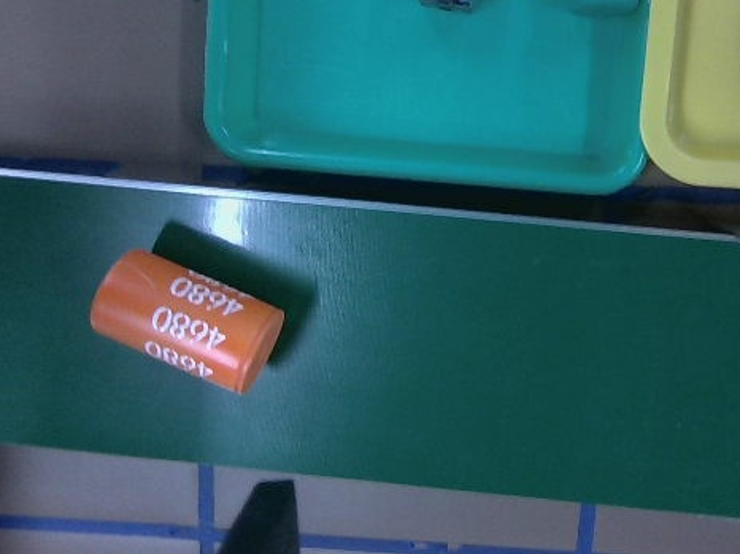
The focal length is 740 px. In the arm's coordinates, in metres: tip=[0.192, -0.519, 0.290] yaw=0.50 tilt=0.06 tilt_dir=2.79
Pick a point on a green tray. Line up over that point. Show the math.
Green tray: at (343, 76)
Where the gripper would land: (504, 311)
Error right in the picture ≈ -0.092 m
Error up in the picture ≈ 0.130 m
Picture right, in the arm's axes = (cos(yaw), sin(yaw)) = (cos(0.50), sin(0.50)) = (0.878, 0.479)
Picture up, in the arm's axes = (-sin(yaw), cos(yaw)) = (-0.479, 0.878)
Move = error right * picture right + error up * picture up = -0.092 * (0.878, 0.479) + 0.130 * (-0.479, 0.878) = (-0.143, 0.070) m
Target = tip + move = (0.192, -0.519) + (-0.143, 0.070) = (0.049, -0.449) m
Length of the move = sqrt((-0.143)^2 + 0.070^2) = 0.159 m
Lined up already (within 0.02 m)? 0.159 >= 0.02, so no
